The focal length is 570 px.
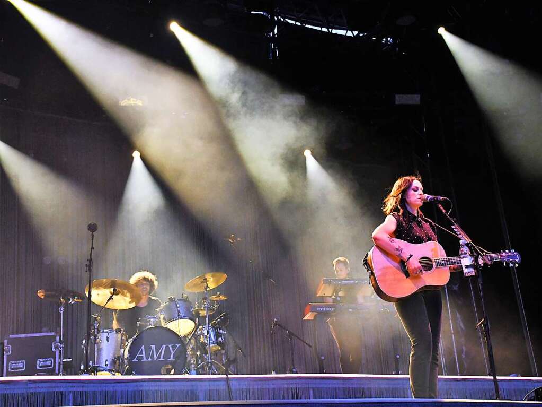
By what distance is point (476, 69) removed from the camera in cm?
866

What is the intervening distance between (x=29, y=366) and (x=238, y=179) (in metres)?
5.21

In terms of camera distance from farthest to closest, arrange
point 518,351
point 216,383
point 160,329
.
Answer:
point 518,351 > point 160,329 > point 216,383

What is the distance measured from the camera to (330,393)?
477cm

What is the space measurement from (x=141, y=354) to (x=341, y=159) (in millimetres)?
6049

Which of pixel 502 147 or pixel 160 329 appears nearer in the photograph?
pixel 160 329

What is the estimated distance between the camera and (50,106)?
348 inches

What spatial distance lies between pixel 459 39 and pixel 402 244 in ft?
18.5

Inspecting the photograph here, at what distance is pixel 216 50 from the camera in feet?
29.7

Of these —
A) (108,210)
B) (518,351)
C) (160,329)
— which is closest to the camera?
(160,329)

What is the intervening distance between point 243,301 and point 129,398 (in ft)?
19.7

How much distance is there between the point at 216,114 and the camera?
995 cm

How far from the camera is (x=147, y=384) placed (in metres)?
4.43

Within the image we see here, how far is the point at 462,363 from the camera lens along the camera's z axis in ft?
27.7

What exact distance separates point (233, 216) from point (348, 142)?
2.55 meters

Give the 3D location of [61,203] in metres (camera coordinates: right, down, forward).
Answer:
(-3.43, 0.00, 9.32)

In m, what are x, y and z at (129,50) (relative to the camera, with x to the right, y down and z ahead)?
(-2.15, -2.32, 8.62)

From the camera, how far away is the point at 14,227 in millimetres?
8781

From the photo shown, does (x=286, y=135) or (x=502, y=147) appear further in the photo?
(x=286, y=135)

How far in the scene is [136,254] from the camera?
9844 millimetres

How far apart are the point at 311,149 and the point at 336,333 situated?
4.60m

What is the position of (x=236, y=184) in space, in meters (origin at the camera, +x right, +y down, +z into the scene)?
(-0.65, -0.36, 10.73)

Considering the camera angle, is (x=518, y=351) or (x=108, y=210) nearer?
(x=518, y=351)
